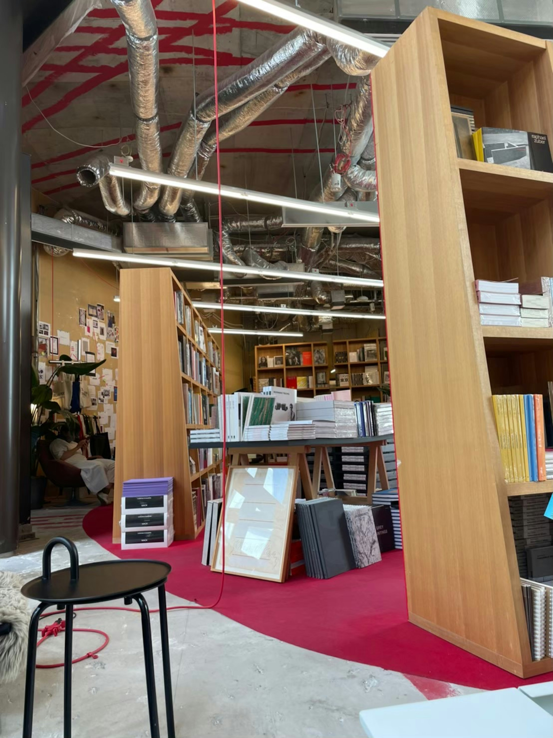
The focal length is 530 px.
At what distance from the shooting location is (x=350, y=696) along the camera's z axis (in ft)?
5.44

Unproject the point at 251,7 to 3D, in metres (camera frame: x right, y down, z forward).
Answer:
(-0.21, -2.99, 4.41)

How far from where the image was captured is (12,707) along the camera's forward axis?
5.61 ft

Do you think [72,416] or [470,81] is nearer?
[470,81]

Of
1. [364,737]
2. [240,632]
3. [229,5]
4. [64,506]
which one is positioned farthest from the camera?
[64,506]

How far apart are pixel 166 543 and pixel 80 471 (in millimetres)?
3292

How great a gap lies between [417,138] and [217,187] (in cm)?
271

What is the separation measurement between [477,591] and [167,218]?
6810 mm

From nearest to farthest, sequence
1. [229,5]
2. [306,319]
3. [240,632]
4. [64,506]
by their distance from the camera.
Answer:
[240,632] → [229,5] → [64,506] → [306,319]

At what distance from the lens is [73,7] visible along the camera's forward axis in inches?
165

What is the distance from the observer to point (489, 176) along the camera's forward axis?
2.15 meters

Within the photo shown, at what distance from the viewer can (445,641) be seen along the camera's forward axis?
2045mm

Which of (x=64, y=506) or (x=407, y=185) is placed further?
(x=64, y=506)

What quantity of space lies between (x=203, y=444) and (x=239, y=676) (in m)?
1.91

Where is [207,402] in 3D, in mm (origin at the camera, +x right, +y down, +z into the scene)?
(-916, 449, 7109)

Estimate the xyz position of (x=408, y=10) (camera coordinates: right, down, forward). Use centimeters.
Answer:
(100, -270, 402)

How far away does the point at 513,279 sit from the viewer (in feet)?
7.57

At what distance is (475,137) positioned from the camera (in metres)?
2.22

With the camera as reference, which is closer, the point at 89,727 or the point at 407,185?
the point at 89,727

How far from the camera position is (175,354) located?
470cm

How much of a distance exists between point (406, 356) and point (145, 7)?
322 cm

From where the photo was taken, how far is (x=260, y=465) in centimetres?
359

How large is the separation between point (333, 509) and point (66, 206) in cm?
631
